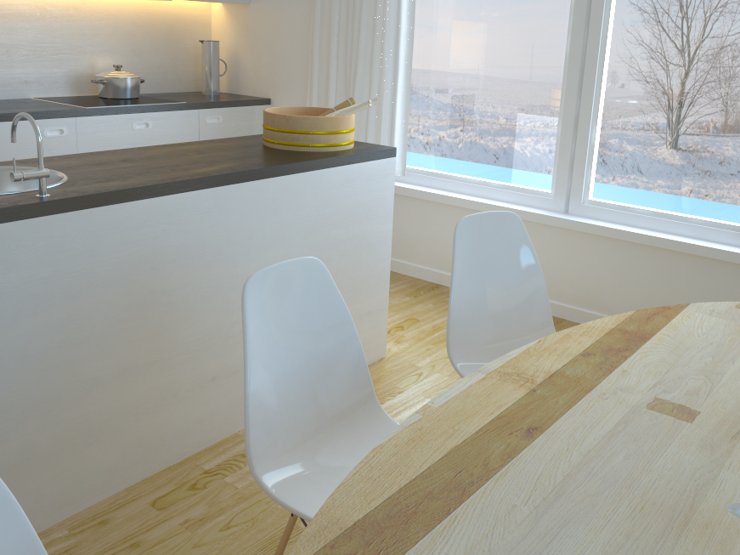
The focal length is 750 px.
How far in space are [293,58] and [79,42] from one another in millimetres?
1276

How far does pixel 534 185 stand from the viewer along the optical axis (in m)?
3.99

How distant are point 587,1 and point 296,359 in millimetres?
2659

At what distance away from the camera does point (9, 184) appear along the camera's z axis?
93.0 inches

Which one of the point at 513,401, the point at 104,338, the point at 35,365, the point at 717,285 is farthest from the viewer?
the point at 717,285

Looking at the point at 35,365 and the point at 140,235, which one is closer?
the point at 35,365

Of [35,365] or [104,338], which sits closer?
[35,365]

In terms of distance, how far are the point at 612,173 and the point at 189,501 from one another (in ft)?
8.28

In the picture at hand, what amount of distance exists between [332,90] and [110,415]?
8.89ft

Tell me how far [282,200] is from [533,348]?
123cm

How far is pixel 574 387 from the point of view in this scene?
1.57 metres

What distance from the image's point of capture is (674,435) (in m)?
1.39

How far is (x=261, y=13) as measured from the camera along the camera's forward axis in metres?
4.82

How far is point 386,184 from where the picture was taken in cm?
313

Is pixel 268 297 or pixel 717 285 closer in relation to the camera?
pixel 268 297

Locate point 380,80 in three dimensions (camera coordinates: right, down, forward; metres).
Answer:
(0.06, -1.13, 4.23)

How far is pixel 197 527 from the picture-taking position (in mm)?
2253

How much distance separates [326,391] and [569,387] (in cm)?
58

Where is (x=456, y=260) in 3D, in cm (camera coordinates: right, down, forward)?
(26, -5, 221)

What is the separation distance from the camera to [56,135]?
384 cm

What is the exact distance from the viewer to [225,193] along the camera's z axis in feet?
8.03

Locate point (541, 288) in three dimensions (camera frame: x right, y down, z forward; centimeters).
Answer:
(55, 3, 239)

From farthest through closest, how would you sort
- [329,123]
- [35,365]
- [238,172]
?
[329,123], [238,172], [35,365]
